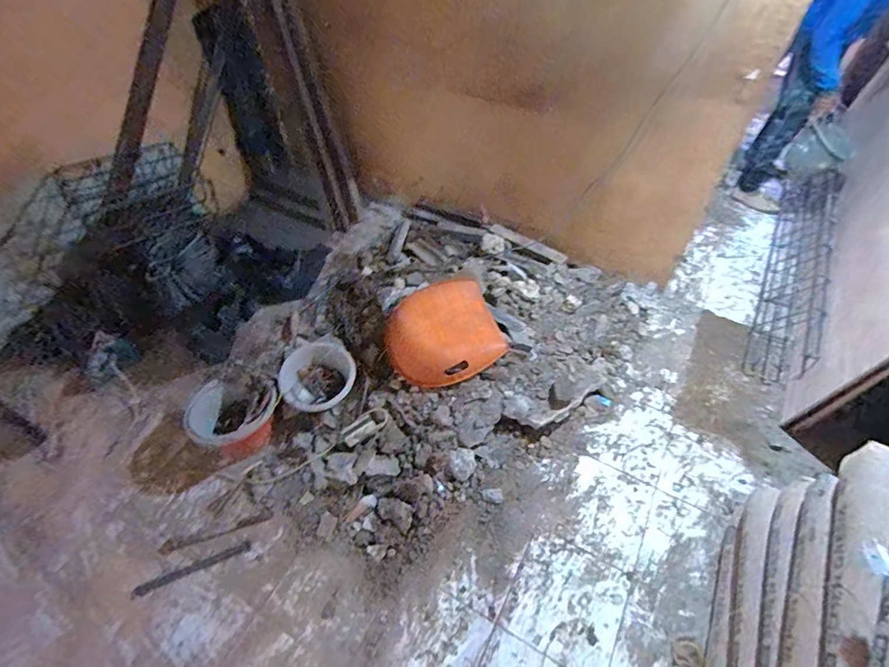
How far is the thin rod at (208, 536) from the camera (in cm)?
140.8
